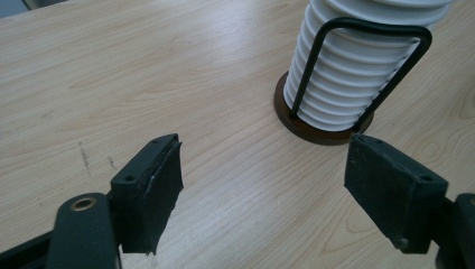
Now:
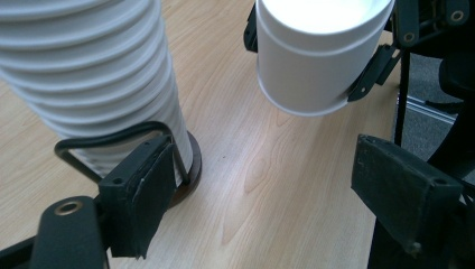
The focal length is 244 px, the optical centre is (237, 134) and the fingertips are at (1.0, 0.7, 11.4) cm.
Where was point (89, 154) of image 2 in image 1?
[334, 45]
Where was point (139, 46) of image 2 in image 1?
out of view
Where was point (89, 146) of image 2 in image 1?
[361, 28]
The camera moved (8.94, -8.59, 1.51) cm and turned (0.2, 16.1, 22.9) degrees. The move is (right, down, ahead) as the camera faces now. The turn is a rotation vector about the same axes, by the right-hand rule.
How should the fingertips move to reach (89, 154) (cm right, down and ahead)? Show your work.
Same point in image 1: (334, 45)
Lens distortion: small
Without the rotation = (334, 45) rotated by (-0.2, -16.1, -22.9) degrees = (223, 34)
Disparity in x = 223 - 89 = 134 px
Pixels from centre = 223 - 237 = -14 px
Depth = (focal length * move right - pixels from centre * move ahead) / disparity = (244 * 8.94 - (-14) * 1.51) / 134 = (2181.36 - (-21.14)) / 134 = 2202.5 / 134 = 16.4 cm
Right of the camera ~ -10.1 cm
Down from the camera ~ 1.3 cm
Offset = (right, down, depth) - fingertips = (-10.1, 1.3, 16.4) - (1.0, 0.7, 11.4) = (-11.1, 0.6, 5.0) cm
Would closing now pinch that exact spot? no
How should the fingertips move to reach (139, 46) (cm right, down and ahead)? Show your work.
Same point in image 1: out of view, so can't triangulate
Estimated depth ~ 12.0 cm
Right of the camera = (x - centre x) * depth / focal length = (139 - 237) * 12.0 / 244 = -4.8 cm
Down from the camera = (y - centre y) * depth / focal length = (46 - 134) * 12.0 / 244 = -4.3 cm
Offset = (right, down, depth) - fingertips = (-4.8, -4.3, 12.0) - (1.0, 0.7, 11.4) = (-5.8, -5.0, 0.6) cm
Would closing now pinch that exact spot? no
